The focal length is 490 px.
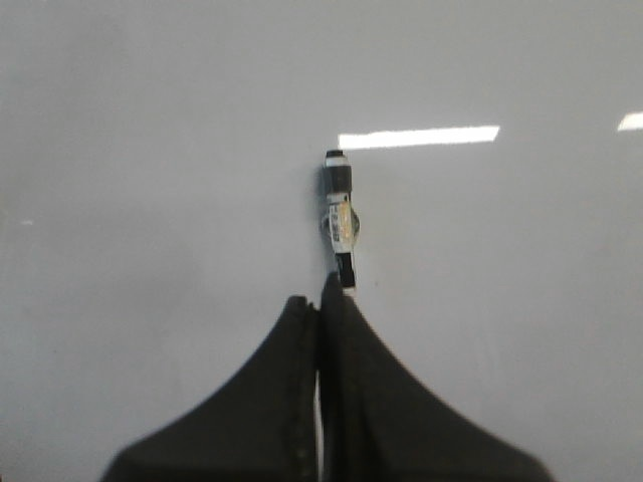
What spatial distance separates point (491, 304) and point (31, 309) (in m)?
0.374

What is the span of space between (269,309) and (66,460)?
0.697ft

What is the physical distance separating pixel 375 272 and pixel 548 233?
0.470ft

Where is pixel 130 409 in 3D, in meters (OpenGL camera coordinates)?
(-0.159, -0.158, -0.411)

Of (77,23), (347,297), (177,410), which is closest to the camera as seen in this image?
(347,297)

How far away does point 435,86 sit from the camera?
389 mm

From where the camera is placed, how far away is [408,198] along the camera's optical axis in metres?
0.396

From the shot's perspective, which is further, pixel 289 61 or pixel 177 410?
pixel 177 410

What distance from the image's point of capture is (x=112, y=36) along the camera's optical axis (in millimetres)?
383

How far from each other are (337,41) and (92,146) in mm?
208

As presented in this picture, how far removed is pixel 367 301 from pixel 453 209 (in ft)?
0.337

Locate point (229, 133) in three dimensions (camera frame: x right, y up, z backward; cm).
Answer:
(-7.3, 6.8, -39.0)

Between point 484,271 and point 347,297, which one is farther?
point 484,271

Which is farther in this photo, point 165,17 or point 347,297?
point 165,17

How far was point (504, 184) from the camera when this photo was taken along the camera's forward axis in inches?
15.61

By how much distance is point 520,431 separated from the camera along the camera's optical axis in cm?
42.1

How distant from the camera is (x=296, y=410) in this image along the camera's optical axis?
0.233 ft

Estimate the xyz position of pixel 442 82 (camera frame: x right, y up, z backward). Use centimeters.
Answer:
(9.4, 10.7, -38.8)

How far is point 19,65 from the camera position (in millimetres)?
384

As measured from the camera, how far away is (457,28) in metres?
0.385

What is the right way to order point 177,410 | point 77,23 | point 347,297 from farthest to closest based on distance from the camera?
point 177,410
point 77,23
point 347,297

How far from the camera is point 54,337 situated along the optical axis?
403mm

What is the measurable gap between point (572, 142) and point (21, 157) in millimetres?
434
